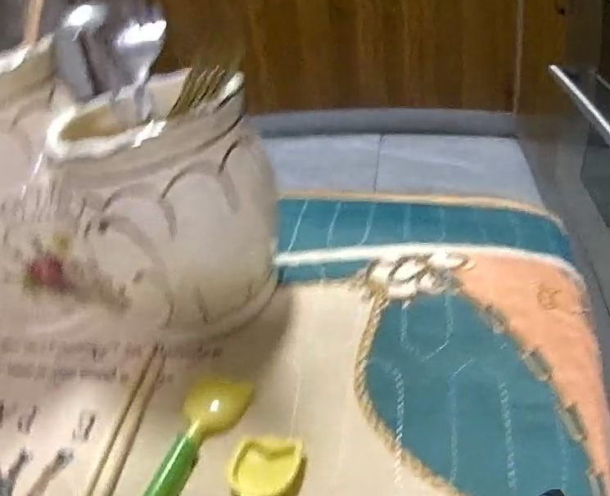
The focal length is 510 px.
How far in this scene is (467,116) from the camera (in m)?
1.530

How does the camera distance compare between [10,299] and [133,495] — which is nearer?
[133,495]

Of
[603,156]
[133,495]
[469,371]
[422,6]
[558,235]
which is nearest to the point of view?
[133,495]

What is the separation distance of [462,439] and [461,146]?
147.0 centimetres

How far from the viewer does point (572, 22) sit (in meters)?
0.847

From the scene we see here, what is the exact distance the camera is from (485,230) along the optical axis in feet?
0.816

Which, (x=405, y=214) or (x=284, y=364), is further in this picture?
(x=405, y=214)

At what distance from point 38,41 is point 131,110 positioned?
67 millimetres

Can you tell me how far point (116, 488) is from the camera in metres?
0.158

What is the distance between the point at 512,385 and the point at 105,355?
6.88 inches

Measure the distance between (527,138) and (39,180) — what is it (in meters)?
1.411

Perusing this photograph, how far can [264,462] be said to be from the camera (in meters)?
0.156

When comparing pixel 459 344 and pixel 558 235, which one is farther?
pixel 558 235

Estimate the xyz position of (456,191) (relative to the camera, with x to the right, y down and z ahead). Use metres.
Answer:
(0.395, -0.161, 1.297)

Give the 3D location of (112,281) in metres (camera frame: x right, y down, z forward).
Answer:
(-0.074, 0.010, 0.185)

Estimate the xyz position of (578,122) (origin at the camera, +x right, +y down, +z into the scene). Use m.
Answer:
(0.525, -0.275, 0.876)

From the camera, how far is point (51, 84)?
0.196m

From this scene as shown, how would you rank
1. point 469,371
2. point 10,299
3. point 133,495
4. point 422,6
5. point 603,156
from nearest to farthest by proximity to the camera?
point 133,495, point 469,371, point 10,299, point 603,156, point 422,6

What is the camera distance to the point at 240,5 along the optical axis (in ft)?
4.709

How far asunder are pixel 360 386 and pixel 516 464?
0.064 meters

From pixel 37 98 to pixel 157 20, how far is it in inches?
2.83

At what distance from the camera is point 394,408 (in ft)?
0.562

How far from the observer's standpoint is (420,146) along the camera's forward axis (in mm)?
1526
